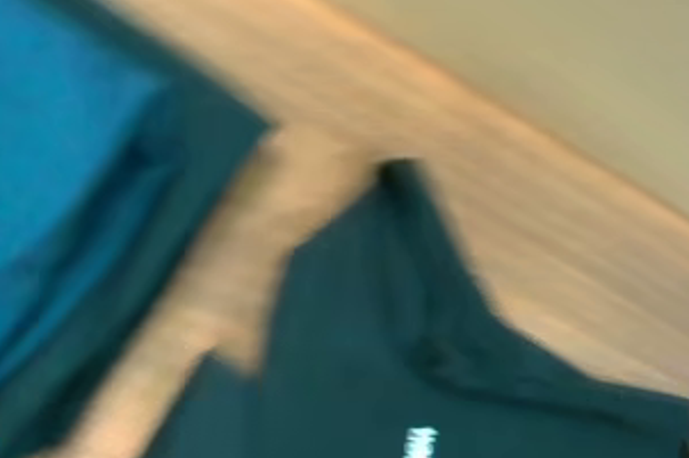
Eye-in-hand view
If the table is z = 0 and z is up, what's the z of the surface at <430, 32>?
0.028 m

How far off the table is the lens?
0.407 m

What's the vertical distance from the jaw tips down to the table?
0.314 m

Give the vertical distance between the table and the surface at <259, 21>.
0.000 m

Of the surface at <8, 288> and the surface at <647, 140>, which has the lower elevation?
the surface at <647, 140>

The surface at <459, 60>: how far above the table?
0.018 m

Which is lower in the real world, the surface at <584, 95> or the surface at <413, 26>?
the surface at <413, 26>

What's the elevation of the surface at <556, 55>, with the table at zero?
0.074 m

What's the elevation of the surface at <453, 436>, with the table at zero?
0.000 m

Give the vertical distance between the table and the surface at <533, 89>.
0.034 m

